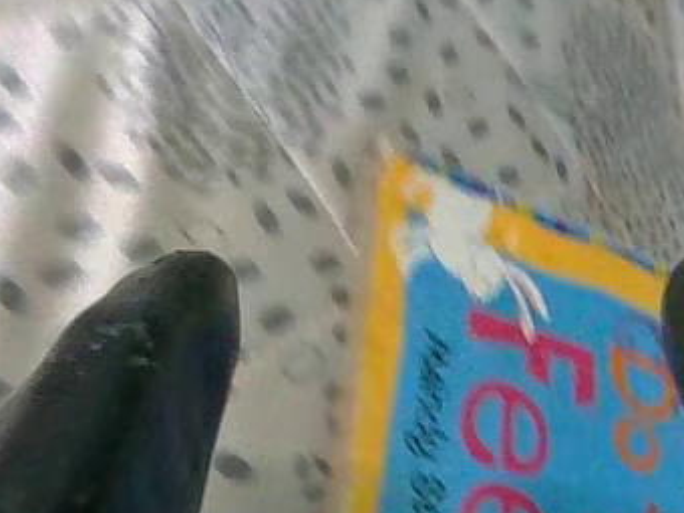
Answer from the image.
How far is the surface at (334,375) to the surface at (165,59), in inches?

Straight line: 3.7 inches.

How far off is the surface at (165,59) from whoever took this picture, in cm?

Looks like 22.1 centimeters.

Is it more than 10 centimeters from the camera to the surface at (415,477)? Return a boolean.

true

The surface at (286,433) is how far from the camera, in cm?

Around 19.3 centimeters.

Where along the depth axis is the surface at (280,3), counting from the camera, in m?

It's roughly 0.246 meters from the lens.

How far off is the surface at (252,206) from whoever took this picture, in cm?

It's about 21.4 centimeters away.

